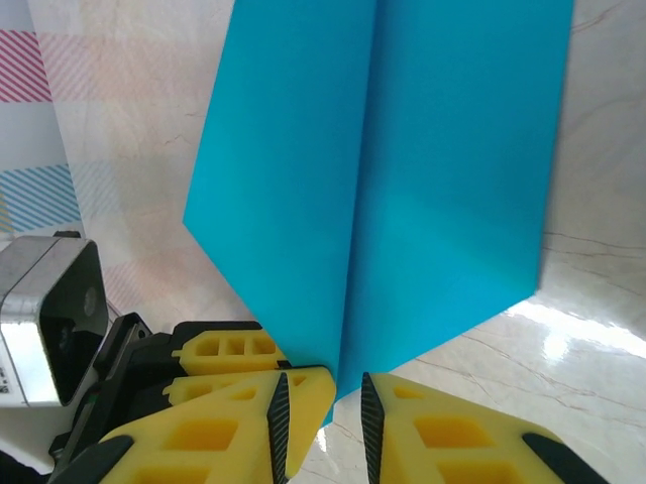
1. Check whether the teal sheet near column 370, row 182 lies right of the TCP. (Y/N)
Y
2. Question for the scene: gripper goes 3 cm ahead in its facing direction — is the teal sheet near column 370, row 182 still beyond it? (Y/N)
Y
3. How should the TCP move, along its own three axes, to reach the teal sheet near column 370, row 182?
right: 1.7 cm, then up: 3.0 cm, then forward: 6.8 cm
